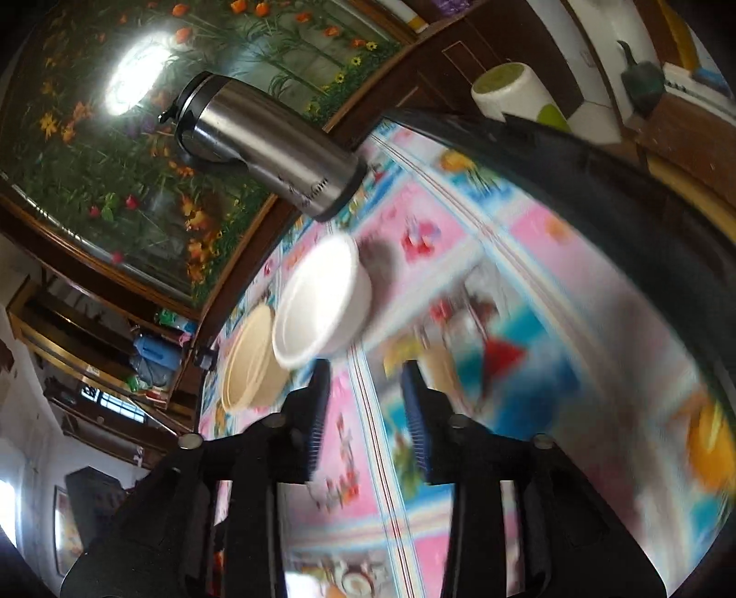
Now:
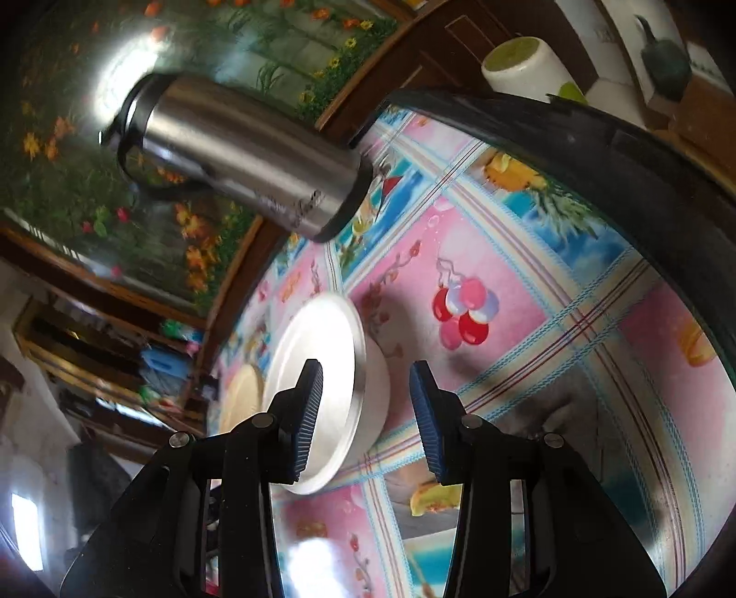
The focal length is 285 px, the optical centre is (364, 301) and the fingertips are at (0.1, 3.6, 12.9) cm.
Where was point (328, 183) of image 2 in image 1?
[333, 175]
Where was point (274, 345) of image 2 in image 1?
[278, 303]
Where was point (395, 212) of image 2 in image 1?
[381, 195]
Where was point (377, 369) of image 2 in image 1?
[363, 281]
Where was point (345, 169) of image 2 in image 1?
[346, 165]
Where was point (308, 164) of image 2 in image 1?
[319, 159]
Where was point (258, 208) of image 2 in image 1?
[279, 189]
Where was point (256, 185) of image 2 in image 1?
[279, 171]
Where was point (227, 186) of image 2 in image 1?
[258, 169]
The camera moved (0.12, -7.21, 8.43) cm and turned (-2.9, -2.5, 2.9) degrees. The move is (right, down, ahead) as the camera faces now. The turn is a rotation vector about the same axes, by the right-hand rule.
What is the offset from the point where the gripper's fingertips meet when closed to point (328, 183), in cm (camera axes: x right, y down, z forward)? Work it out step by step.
Match in image 1: (333, 175)
Lens distortion: too large to triangulate
Estimated depth: about 27.9 cm
Right of the camera: about -3.7 cm
Down from the camera: about -12.3 cm
Offset = (right, down, depth) - fingertips = (-3.7, -12.3, 27.9) - (0.1, 3.6, 12.9) = (-3.8, -15.9, 15.0) cm
Between the fingers? no
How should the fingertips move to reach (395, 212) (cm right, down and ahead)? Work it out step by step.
Match in image 1: (381, 195)
Lens distortion: too large to triangulate
Estimated depth: about 24.1 cm
Right of the camera: about 2.8 cm
Down from the camera: about -7.8 cm
Offset = (right, down, depth) - fingertips = (2.8, -7.8, 24.1) - (0.1, 3.6, 12.9) = (2.7, -11.4, 11.2) cm
Between the fingers? no
